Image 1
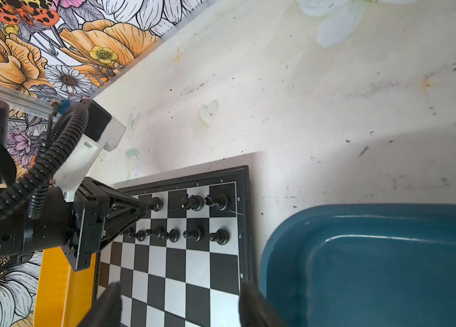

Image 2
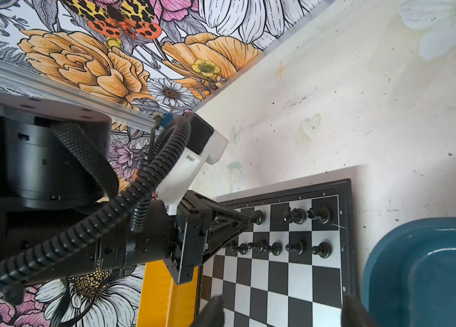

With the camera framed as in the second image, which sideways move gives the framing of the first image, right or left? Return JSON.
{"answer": "right"}

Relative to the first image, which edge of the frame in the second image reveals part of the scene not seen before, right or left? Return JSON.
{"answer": "left"}

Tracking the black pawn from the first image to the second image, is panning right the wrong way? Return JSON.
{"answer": "no"}

